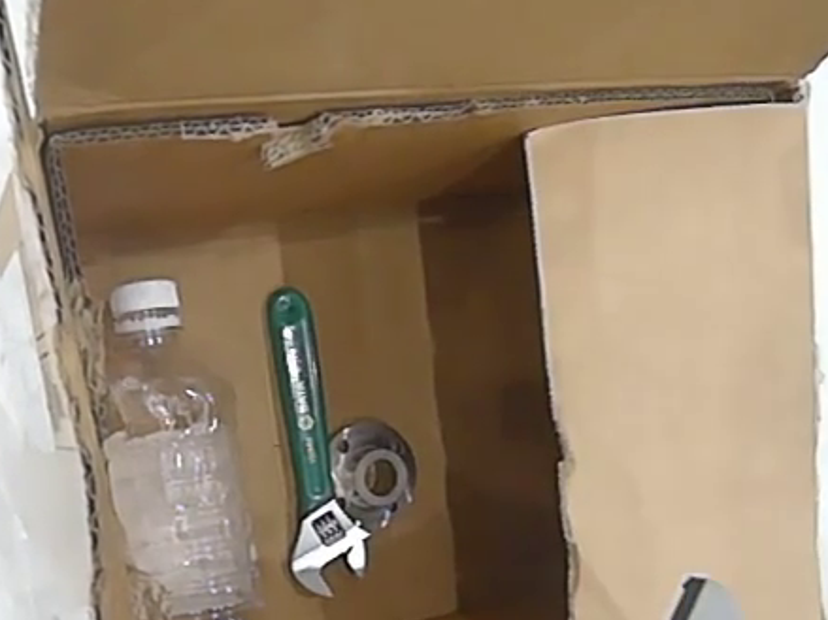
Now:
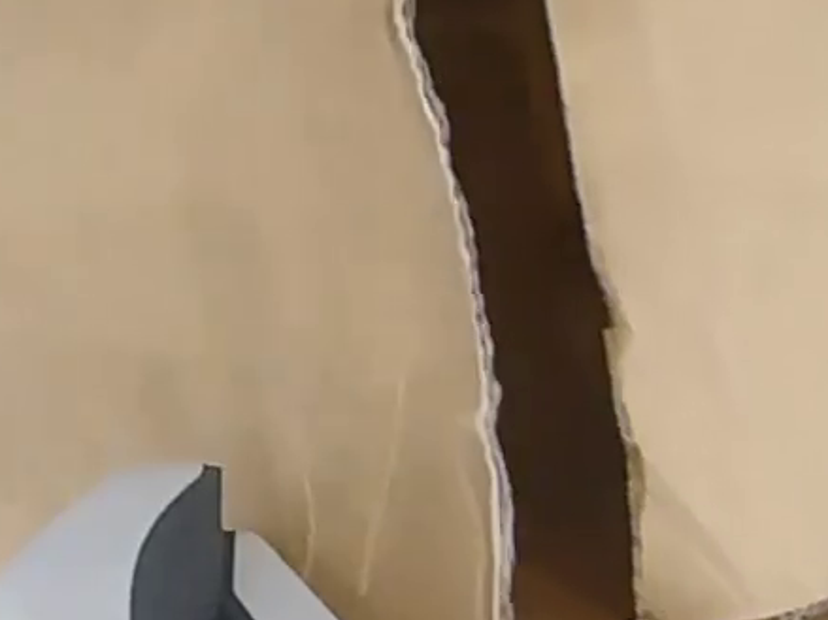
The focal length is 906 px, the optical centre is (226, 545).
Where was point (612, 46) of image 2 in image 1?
[577, 275]
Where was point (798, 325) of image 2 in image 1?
[695, 474]
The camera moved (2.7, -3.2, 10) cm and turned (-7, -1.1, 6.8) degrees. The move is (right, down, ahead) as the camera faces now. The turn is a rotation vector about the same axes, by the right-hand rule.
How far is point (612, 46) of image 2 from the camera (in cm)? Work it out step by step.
Match in image 1: (577, 275)
Lens distortion: too large to triangulate
Depth by eye ~ 23.0 cm
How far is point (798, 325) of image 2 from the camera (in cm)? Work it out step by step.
Match in image 1: (695, 474)
Lens distortion: too large to triangulate
Depth by eye ~ 25.6 cm
